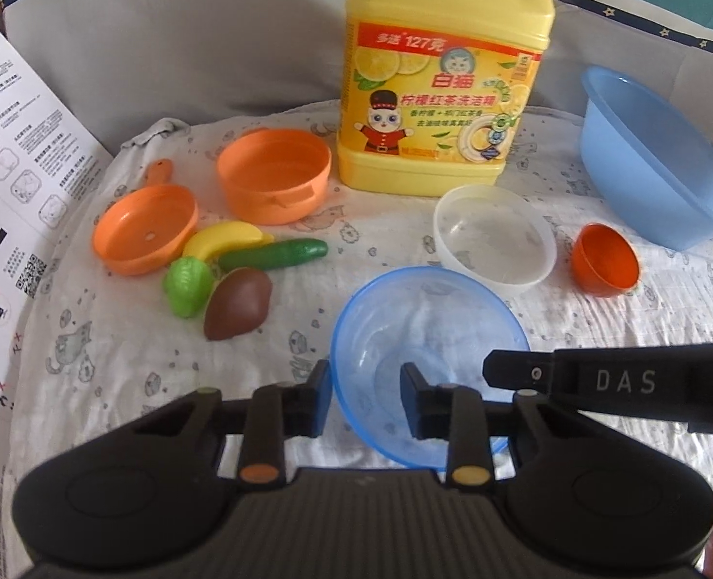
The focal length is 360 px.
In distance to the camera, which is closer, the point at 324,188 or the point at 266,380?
the point at 266,380

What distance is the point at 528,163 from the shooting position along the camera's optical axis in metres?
0.34

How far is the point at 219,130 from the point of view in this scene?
13.07 inches

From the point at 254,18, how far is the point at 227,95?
101 millimetres

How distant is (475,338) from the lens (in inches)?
8.52

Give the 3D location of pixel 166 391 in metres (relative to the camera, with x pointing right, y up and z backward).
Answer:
(-0.116, -0.062, -0.192)

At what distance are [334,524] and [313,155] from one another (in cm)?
28.3

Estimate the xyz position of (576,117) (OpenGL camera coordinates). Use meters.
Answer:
(0.283, 0.222, -0.363)

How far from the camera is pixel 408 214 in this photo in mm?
285

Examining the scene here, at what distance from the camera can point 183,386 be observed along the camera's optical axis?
19.4 centimetres

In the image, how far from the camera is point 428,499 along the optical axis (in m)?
0.05

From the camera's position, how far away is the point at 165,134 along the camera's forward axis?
34.2 centimetres

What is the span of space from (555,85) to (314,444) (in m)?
0.47

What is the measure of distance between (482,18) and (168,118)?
347 mm

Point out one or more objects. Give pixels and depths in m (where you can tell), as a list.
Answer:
- big yellow detergent jug (441, 83): 0.217 m
- orange pot (274, 183)
- clear white bowl (494, 241)
- clear blue bowl (429, 340)
- large blue basin (652, 156): 0.223 m
- orange toy pan (145, 229): 0.258 m

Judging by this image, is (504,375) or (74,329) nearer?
(504,375)

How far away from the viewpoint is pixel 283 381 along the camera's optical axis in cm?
20.2

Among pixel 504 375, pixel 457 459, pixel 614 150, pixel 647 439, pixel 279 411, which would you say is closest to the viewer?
pixel 457 459
